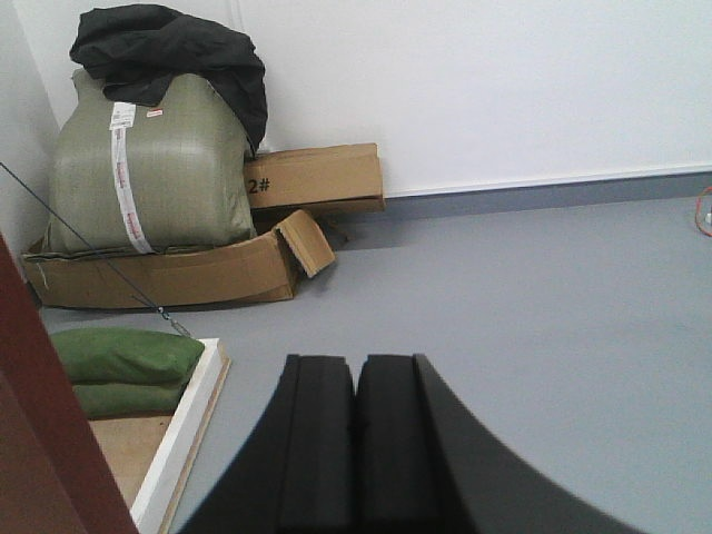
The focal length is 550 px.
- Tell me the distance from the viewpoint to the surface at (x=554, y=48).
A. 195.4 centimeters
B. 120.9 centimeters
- A.
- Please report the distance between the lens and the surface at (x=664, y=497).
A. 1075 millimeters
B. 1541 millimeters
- A.
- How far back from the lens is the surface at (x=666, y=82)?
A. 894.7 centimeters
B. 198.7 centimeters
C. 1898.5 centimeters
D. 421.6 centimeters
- B.
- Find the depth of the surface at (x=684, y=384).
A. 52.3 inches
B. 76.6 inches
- A.
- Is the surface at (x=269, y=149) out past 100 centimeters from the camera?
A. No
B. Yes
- B.
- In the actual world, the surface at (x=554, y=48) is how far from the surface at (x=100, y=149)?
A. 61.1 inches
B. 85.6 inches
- A.
